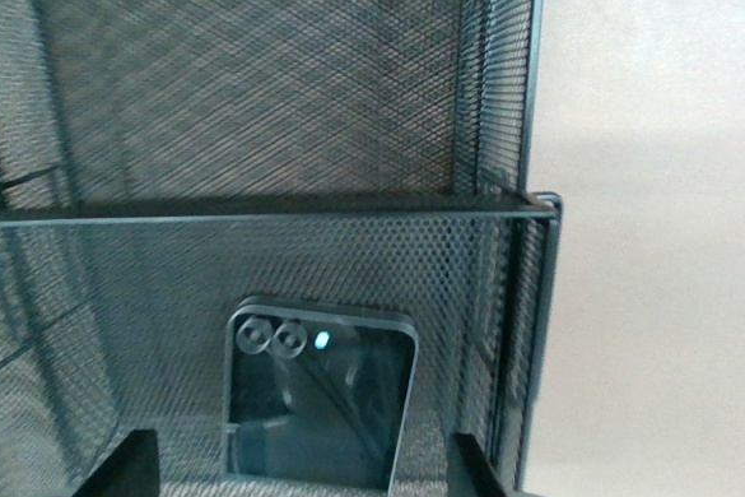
Input: To aim at the small squarish black phone near (319, 398), where should the TCP go, across and up or down, in inches?
Output: right by 0.1 inches, up by 0.2 inches
Input: Tell me the along-axis distance from the gripper's tips to the small squarish black phone near (319, 398).
A. 0.7 inches
B. 0.2 inches
C. 1.2 inches
D. 0.4 inches
Output: C
